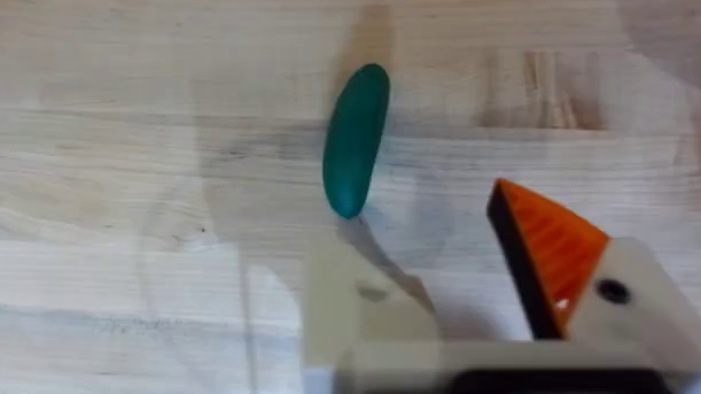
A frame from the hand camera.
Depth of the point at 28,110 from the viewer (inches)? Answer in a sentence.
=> The z-distance from the camera to the point at 28,110 is 11.7 inches.
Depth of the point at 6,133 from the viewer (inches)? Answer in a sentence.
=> The z-distance from the camera to the point at 6,133 is 11.8 inches.
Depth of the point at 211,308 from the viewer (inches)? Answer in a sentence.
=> The z-distance from the camera to the point at 211,308 is 11.0 inches.
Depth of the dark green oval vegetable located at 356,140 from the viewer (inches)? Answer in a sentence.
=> The z-distance from the camera to the dark green oval vegetable located at 356,140 is 9.5 inches.
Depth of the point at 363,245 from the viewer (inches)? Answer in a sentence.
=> The z-distance from the camera to the point at 363,245 is 10.8 inches.
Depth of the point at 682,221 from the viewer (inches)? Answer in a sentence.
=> The z-distance from the camera to the point at 682,221 is 10.1 inches.
